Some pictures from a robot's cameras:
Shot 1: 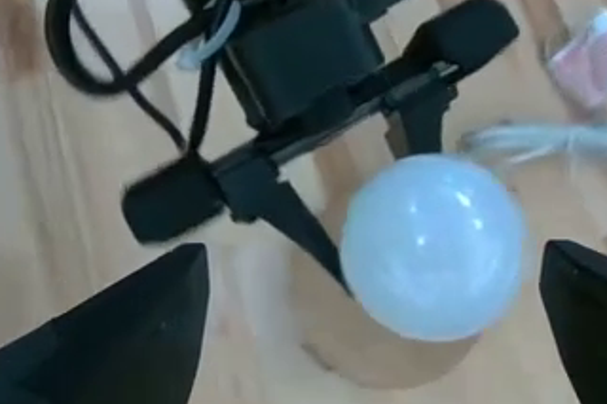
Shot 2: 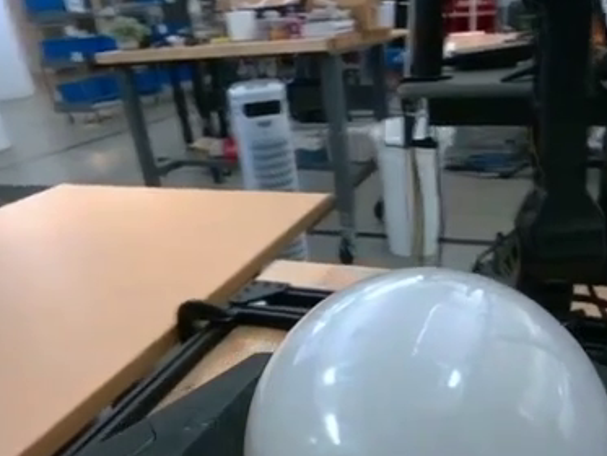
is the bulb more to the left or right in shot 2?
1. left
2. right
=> 2. right
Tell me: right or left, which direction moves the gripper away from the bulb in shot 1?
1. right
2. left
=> 2. left
